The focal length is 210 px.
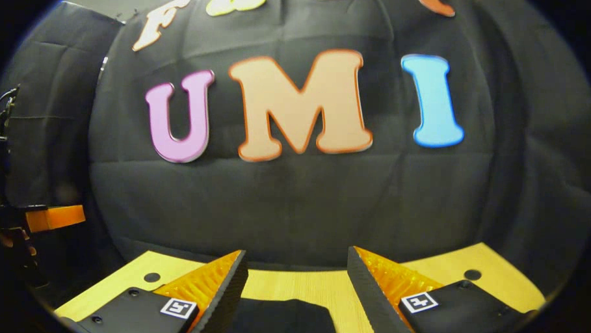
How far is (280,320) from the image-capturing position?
287 mm

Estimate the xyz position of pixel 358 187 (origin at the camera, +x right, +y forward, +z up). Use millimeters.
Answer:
(158, 517, -57)

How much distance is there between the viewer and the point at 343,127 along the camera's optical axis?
1.674 feet

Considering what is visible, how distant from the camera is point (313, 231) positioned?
0.541m

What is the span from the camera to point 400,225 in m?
0.507

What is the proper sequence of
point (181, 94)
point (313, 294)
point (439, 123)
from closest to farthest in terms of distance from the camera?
point (313, 294)
point (439, 123)
point (181, 94)

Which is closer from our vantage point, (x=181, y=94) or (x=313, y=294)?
(x=313, y=294)

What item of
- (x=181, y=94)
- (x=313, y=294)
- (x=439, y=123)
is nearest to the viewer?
(x=313, y=294)

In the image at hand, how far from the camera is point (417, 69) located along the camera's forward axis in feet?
1.536

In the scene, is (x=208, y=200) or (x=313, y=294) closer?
(x=313, y=294)

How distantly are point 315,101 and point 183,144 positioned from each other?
400 millimetres

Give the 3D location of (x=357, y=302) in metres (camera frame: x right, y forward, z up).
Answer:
(0.132, 0.343, -0.313)

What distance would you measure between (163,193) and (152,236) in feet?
0.717

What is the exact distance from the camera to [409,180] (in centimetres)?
49.7

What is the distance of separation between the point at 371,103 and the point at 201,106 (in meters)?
0.462

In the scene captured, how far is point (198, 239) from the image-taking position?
0.593 metres

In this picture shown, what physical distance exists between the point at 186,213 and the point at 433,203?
73.0 centimetres

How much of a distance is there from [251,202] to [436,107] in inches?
23.09

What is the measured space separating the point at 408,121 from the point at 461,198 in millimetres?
296

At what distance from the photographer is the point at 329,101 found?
50.9cm

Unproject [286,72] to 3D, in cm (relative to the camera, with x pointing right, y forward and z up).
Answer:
(-2.2, 51.7, 28.3)

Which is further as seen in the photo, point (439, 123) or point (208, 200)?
point (208, 200)

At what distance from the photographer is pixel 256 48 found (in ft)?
1.714
